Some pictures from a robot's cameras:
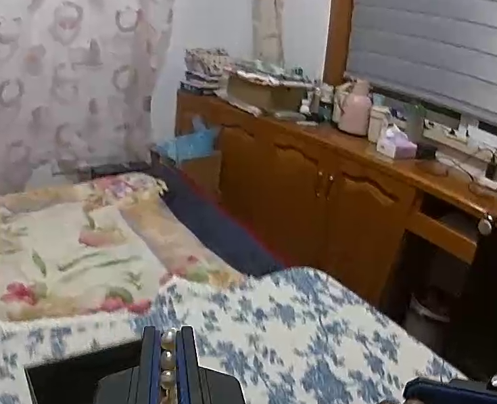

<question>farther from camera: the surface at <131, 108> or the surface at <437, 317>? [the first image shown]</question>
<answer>surface at <131, 108></answer>
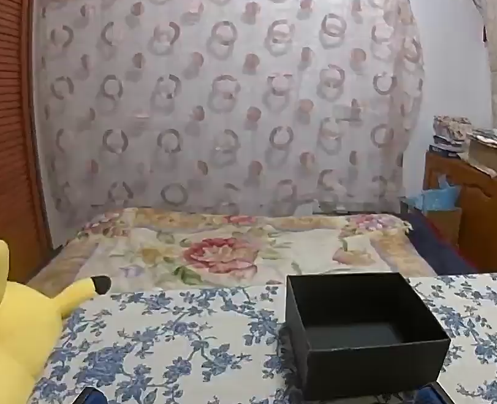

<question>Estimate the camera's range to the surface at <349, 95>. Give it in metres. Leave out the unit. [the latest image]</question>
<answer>2.15</answer>
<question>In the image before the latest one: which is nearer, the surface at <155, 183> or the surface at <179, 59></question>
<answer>surface at <155, 183></answer>
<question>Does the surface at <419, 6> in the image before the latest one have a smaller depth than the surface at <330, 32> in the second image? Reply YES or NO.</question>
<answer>YES</answer>
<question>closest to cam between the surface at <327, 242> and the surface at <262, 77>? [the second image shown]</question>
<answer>surface at <327, 242></answer>
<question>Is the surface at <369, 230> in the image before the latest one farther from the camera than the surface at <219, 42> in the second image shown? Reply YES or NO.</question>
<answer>NO</answer>
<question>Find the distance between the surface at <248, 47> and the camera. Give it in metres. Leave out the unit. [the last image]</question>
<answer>2.06</answer>
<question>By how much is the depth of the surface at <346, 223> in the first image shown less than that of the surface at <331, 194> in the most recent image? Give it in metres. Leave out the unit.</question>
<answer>0.70</answer>
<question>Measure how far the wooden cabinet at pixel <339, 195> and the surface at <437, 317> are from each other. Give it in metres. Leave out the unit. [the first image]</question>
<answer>0.64</answer>
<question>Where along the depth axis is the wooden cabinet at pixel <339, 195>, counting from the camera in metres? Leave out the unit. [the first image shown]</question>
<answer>1.61</answer>
